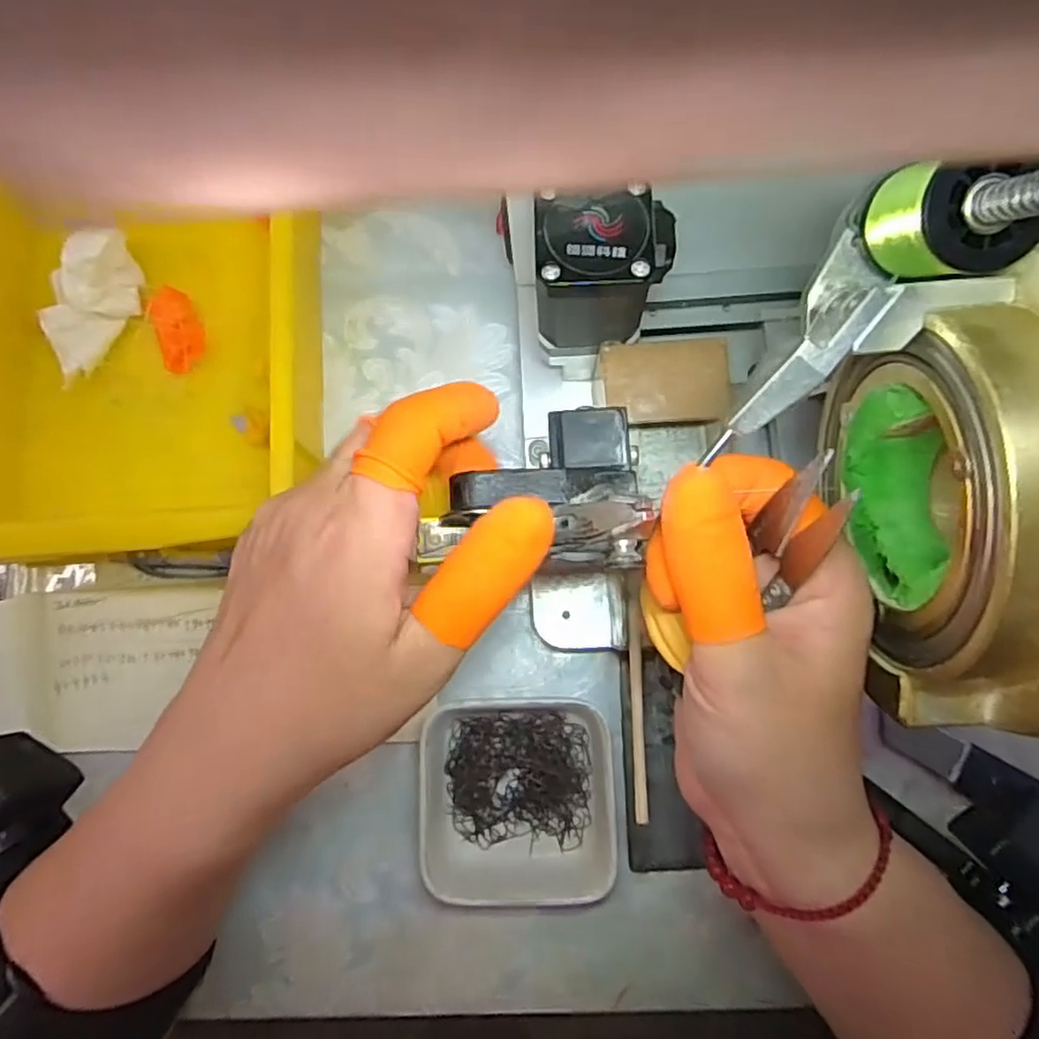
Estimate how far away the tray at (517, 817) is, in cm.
29.6
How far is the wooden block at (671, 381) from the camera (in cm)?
27.7
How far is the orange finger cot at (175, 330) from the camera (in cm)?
34.1
